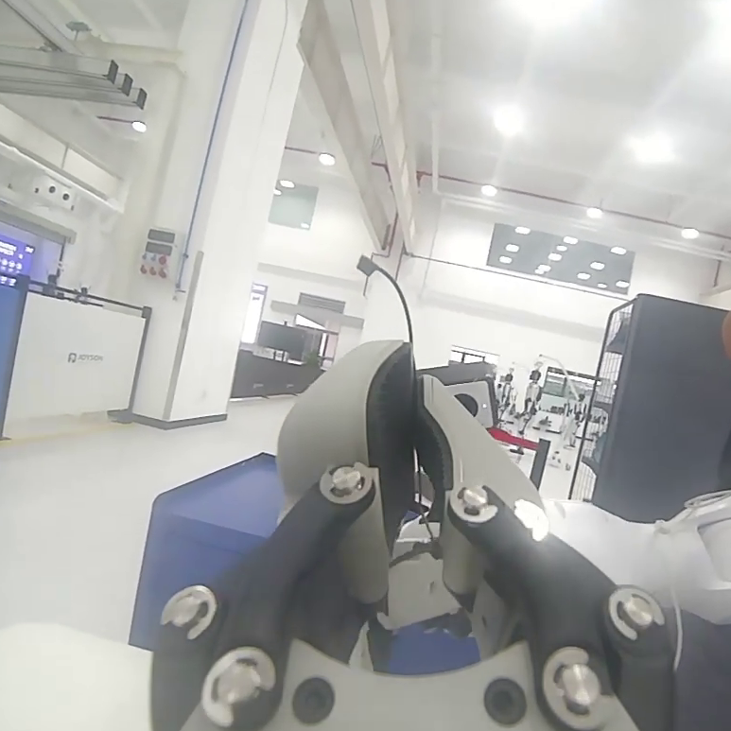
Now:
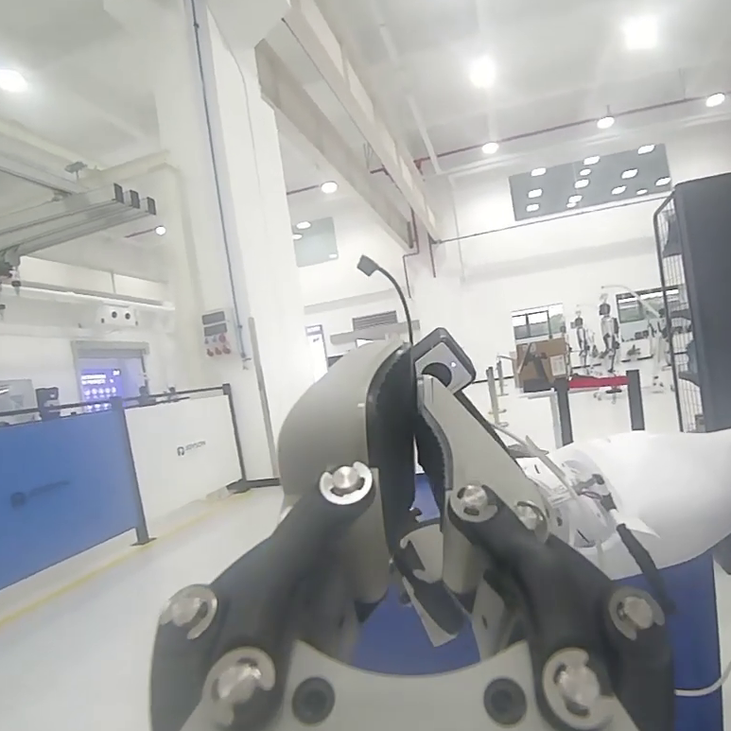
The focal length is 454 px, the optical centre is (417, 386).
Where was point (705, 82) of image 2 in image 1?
[687, 215]
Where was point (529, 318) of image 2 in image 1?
[465, 357]
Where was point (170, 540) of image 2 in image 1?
[26, 446]
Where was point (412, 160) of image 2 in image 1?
[415, 170]
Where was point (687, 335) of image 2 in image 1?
[598, 425]
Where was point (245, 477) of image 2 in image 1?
[131, 408]
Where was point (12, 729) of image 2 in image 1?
out of view
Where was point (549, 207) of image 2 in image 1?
[520, 266]
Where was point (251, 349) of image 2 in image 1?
[188, 282]
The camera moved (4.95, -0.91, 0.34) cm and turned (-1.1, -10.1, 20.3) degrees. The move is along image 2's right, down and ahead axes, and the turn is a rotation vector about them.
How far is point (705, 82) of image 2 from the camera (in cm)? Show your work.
In image 1: (687, 215)
Lens distortion: too large to triangulate
Depth by eye ~ 583.1 cm
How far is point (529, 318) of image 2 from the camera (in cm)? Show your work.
In image 1: (465, 357)
Lens distortion: small
Without the rotation = (465, 357) rotated by (1.1, 10.1, -20.3) degrees = (531, 318)
Shift in x = 531 - 529 = 2 px, too small to triangulate
Depth by eye ~ 705.0 cm
